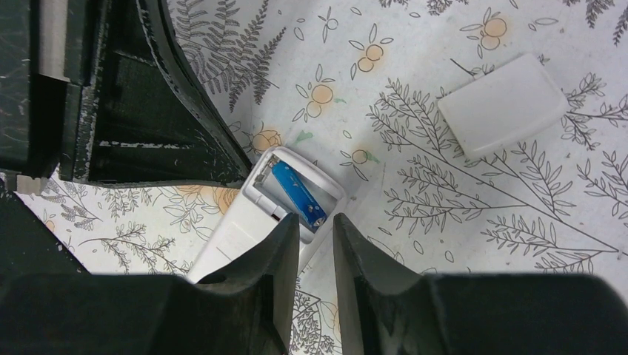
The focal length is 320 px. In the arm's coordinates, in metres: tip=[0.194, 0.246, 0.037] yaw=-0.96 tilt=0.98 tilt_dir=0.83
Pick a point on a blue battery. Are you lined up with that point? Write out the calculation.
Blue battery: pixel (310, 210)
Spot straight below the gripper: (325, 218)
Gap right in the image ≈ -0.008 m
Gap up in the image ≈ 0.004 m
Image right, in the arm's axes = (cos(yaw), sin(yaw)) = (cos(-0.96), sin(-0.96)) = (0.574, -0.819)
Image up, in the arm's axes = (-sin(yaw), cos(yaw)) = (0.819, 0.574)
Move = gap right × image right + gap up × image up = -0.008 × (0.574, -0.819) + 0.004 × (0.819, 0.574) = (-0.001, 0.009) m
New position = tip + move = (0.194, 0.246) + (-0.001, 0.009) = (0.193, 0.255) m
Length of the move = √((-0.001)² + 0.009²) = 0.009 m
Lined up (within 0.02 m)? 0.009 < 0.02, so yes
